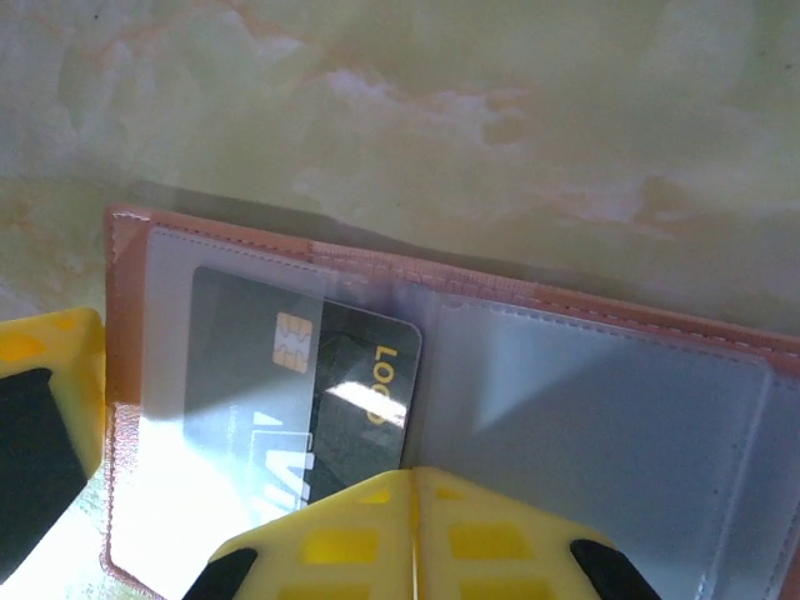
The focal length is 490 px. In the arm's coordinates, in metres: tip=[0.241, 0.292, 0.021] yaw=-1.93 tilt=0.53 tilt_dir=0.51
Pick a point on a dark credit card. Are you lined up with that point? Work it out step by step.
Dark credit card: at (301, 380)
Where the gripper would land: (426, 476)
Offset right in the image ~ -0.027 m
Offset up in the image ~ 0.019 m
Image right, in the arm's axes = (cos(yaw), sin(yaw)) = (cos(-1.93), sin(-1.93)) = (-0.352, -0.936)
Image up, in the arm's axes = (-sin(yaw), cos(yaw)) = (0.936, -0.352)
Move = offset right * image right + offset up * image up = -0.027 * (-0.352, -0.936) + 0.019 * (0.936, -0.352) = (0.027, 0.019) m
Goal = tip + move = (0.241, 0.292) + (0.027, 0.019) = (0.268, 0.311) m
Length of the move = sqrt(0.027**2 + 0.019**2) = 0.033 m
Lined up (within 0.02 m)? 0.033 >= 0.02, so no
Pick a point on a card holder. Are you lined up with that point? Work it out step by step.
Card holder: at (623, 418)
Where the gripper would land: (426, 476)
Offset right in the image ~ 0.036 m
Offset up in the image ~ 0.017 m
Image right, in the arm's axes = (cos(yaw), sin(yaw)) = (cos(-1.93), sin(-1.93)) = (-0.352, -0.936)
Image up, in the arm's axes = (-sin(yaw), cos(yaw)) = (0.936, -0.352)
Move = offset right * image right + offset up * image up = 0.036 * (-0.352, -0.936) + 0.017 * (0.936, -0.352) = (0.003, -0.040) m
Goal = tip + move = (0.241, 0.292) + (0.003, -0.040) = (0.244, 0.252) m
Length of the move = sqrt(0.003**2 + (-0.040)**2) = 0.040 m
Lined up (within 0.02 m)? 0.040 >= 0.02, so no
